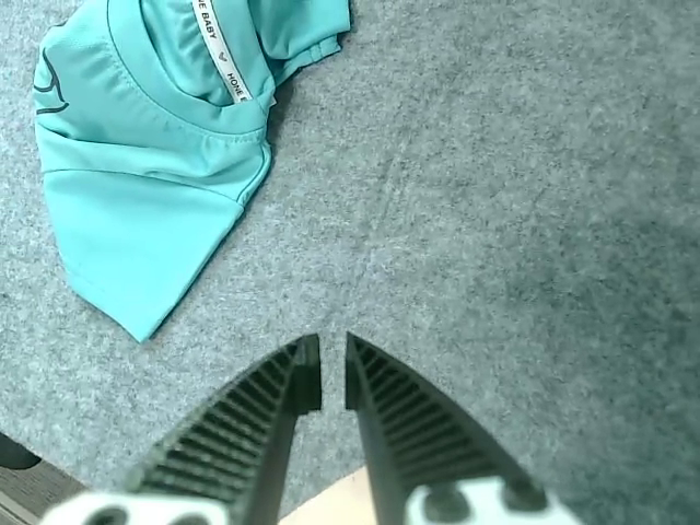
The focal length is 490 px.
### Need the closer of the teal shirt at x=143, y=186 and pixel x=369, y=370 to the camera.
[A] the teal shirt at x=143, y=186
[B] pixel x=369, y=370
B

